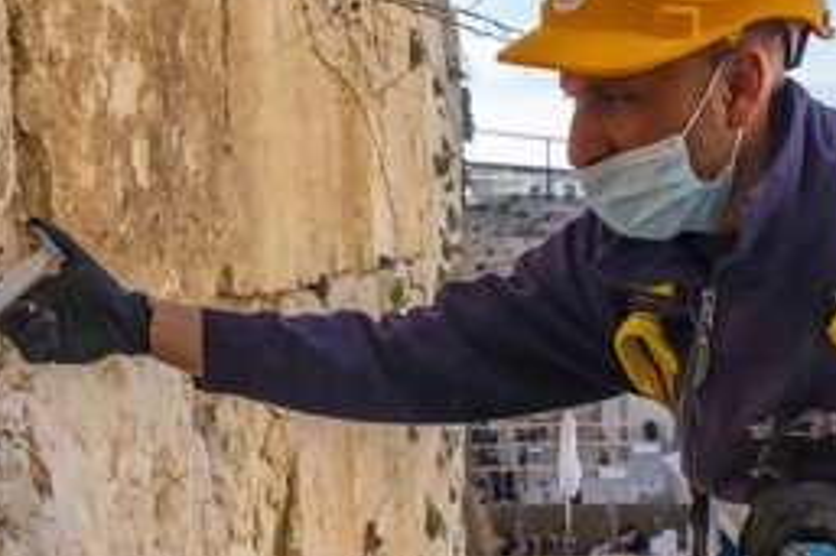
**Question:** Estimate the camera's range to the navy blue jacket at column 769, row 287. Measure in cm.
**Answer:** around 192 centimetres

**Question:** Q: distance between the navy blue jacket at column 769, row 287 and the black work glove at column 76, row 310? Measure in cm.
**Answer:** around 55 centimetres

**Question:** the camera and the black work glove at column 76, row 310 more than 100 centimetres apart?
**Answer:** yes

